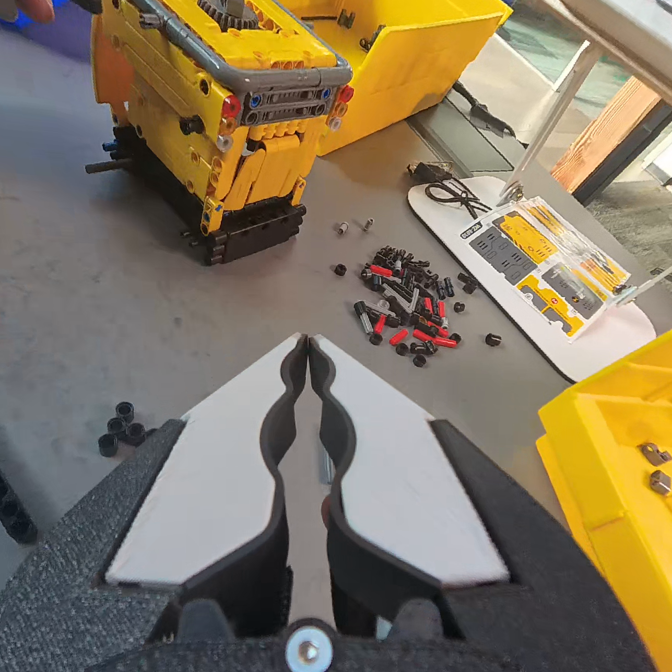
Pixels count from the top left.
Q: Between point [11, 202] and the sticker sheet near [545, 269], how far is it?
A: 383 mm
Q: Which is farther from the spot the photo was taken from, the sticker sheet near [545, 269] or point [247, 385]?
A: the sticker sheet near [545, 269]
Q: What's the z-distance of point [611, 150] from the camera?
A: 2260 mm
Q: Point [305, 474]: more than 500 mm from the lens or not? Yes or no?
A: no
Q: If you measured from the camera, would point [227, 258] or point [541, 290] be closer?
A: point [227, 258]
Q: Let me know the depth of point [11, 202].
A: 229 mm
